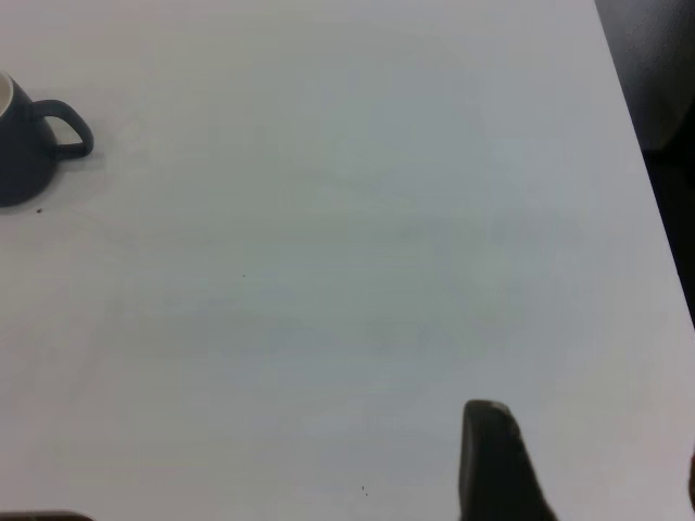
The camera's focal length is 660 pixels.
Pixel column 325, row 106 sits 24.2 in from the camera.
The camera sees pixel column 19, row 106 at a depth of 20.2 in.
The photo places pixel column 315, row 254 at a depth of 21.2 in.
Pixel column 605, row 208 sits 21.9 in from the camera.
